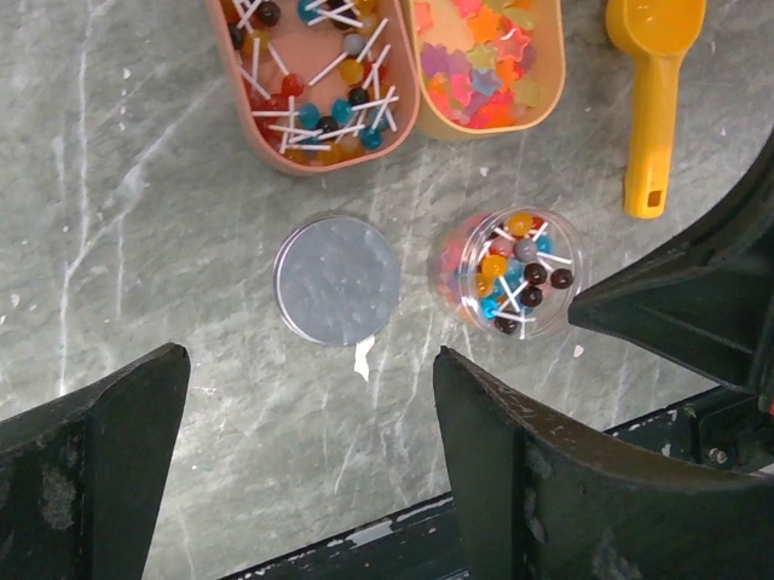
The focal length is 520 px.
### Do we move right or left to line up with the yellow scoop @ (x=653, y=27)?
Pretty sure it's right.

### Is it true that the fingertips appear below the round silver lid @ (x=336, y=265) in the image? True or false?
True.

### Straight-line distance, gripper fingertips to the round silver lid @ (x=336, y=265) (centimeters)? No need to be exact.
approx 19 centimeters

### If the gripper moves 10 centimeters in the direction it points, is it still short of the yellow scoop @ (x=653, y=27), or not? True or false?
True.

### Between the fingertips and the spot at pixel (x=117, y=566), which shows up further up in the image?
The fingertips are further up in the image.

